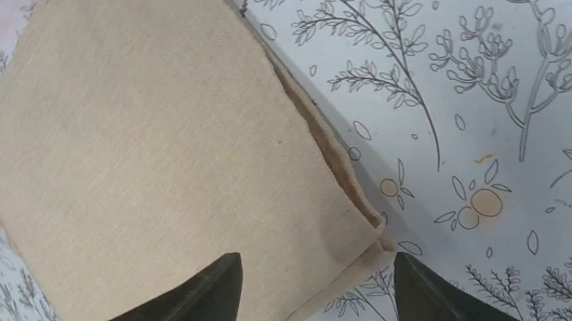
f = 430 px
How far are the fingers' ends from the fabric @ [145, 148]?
6 inches
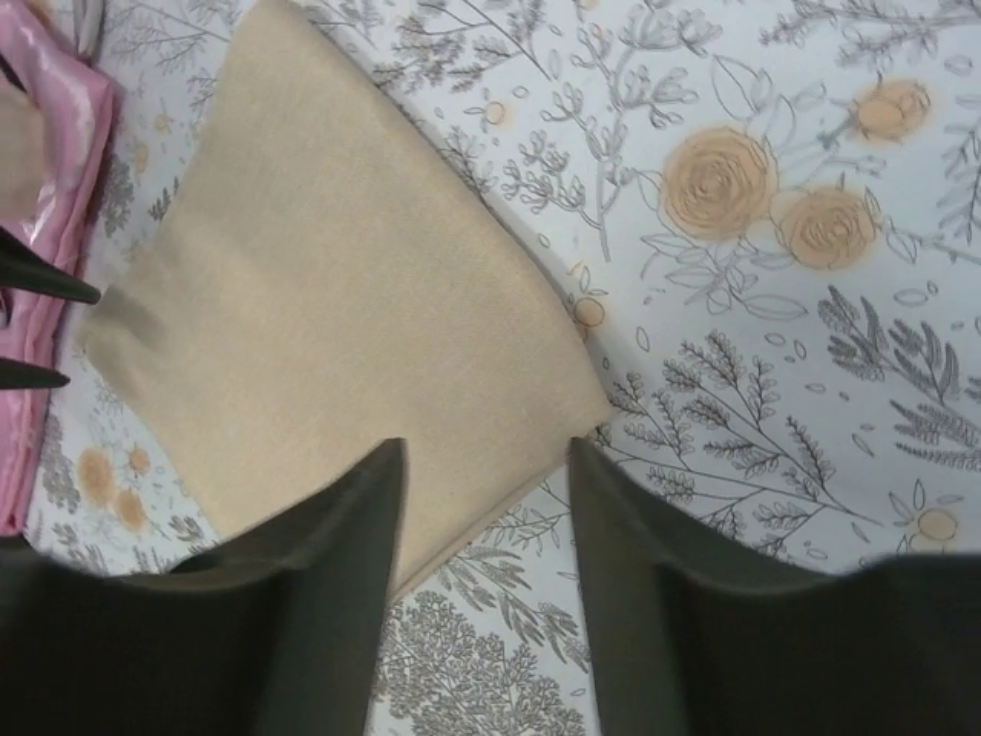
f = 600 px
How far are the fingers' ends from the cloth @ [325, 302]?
7 inches
